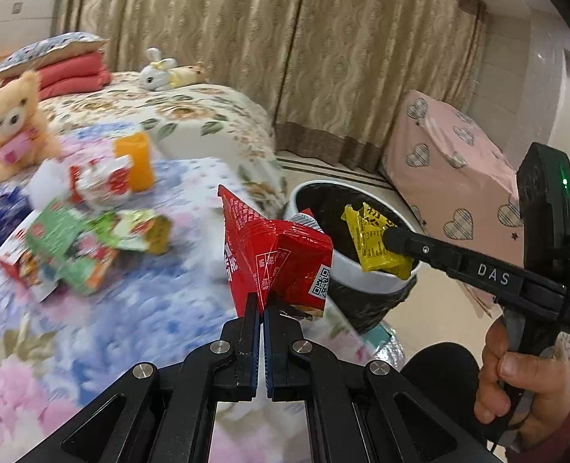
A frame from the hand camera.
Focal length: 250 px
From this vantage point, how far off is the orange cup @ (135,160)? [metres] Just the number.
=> 0.277
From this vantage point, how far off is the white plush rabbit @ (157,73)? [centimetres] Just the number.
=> 77.6
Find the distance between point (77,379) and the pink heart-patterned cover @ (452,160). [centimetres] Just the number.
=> 171.8
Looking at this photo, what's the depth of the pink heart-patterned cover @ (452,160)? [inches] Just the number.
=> 48.4
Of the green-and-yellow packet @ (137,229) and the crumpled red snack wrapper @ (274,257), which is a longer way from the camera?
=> green-and-yellow packet
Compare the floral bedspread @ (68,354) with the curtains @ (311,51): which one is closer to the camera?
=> floral bedspread
